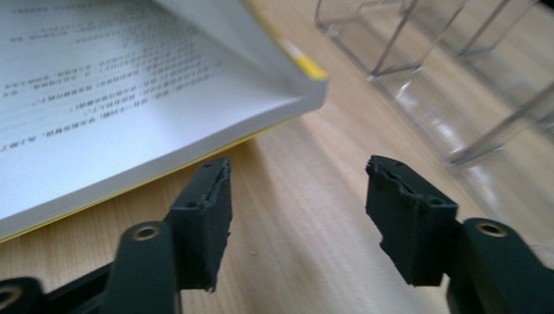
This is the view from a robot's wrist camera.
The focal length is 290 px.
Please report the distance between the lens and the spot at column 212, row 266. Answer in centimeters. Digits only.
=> 7.2
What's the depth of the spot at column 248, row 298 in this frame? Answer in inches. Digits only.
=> 4.6
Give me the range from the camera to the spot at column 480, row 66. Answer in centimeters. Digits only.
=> 24.3
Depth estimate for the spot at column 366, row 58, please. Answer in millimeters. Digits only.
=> 223
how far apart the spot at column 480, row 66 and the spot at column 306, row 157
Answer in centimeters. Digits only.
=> 19.5
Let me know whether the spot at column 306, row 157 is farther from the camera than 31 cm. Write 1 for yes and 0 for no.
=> 0
